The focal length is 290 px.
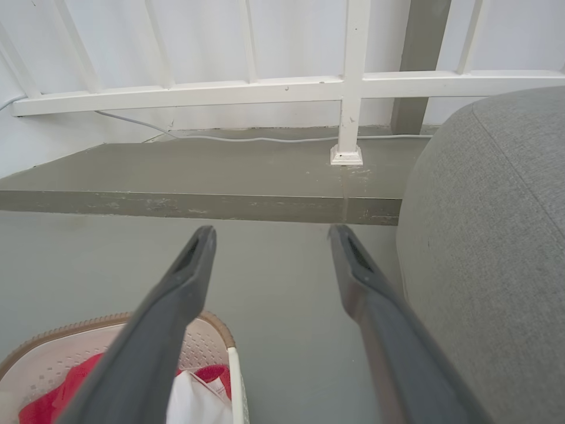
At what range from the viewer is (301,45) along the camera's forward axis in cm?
76.4

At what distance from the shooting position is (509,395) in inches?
6.67

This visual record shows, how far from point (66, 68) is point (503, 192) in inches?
37.80

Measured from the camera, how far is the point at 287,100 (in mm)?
602

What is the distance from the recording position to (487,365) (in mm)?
192

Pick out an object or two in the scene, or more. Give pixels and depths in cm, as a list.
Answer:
- basket (62,350): 31.6 cm
- low grey step (209,171): 69.8 cm
- white railing (239,88): 59.4 cm

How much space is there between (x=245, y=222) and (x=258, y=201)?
0.066 metres

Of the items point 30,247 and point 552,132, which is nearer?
point 552,132

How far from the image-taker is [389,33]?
733 mm

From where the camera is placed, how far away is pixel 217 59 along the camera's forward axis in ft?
2.632

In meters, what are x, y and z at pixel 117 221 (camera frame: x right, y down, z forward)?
(-0.410, 0.023, 0.685)

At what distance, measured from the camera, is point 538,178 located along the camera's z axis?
20.9 centimetres

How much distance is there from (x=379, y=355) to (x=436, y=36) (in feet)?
2.632

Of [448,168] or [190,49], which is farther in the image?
[190,49]

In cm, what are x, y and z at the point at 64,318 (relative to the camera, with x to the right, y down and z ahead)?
(-40.0, 19.6, 49.2)

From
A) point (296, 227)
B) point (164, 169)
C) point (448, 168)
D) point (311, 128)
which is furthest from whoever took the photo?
point (311, 128)

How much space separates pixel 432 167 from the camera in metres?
0.334

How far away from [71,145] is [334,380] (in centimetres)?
93.0
